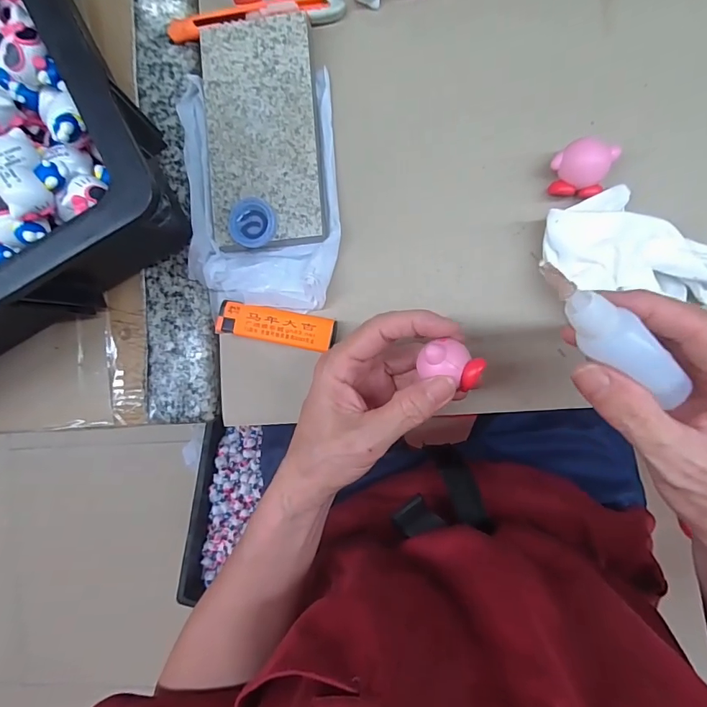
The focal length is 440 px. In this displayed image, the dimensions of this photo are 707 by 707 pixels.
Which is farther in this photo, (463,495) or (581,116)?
(463,495)

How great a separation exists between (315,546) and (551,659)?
0.496 feet

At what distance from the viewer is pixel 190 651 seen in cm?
29.0

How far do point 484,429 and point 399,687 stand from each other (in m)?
0.35

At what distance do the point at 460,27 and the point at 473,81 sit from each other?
0.04 metres

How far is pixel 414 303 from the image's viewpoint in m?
0.30

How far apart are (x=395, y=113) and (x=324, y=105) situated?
0.05 m

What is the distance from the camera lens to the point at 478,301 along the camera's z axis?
293 mm

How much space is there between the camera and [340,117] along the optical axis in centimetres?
30.9

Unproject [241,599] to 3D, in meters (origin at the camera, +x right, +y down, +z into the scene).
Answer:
(-0.071, 0.156, 0.280)

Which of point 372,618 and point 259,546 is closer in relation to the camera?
point 372,618

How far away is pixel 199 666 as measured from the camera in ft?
0.93

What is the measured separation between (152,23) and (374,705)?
0.43 meters

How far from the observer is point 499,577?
0.829ft

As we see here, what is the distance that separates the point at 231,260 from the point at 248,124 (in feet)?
0.30

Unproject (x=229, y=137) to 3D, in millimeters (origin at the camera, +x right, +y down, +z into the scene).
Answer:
(-83, -145, 301)

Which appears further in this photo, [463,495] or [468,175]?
[463,495]

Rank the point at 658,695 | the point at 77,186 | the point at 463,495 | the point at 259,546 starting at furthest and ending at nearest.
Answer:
the point at 463,495 → the point at 259,546 → the point at 77,186 → the point at 658,695

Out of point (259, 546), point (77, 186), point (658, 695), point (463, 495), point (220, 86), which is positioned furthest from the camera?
point (463, 495)

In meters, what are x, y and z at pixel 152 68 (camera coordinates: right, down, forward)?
(-0.143, -0.203, 0.320)

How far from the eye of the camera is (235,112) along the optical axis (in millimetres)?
301

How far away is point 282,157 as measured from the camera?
296 millimetres

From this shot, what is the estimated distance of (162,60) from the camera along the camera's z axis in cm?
32.0
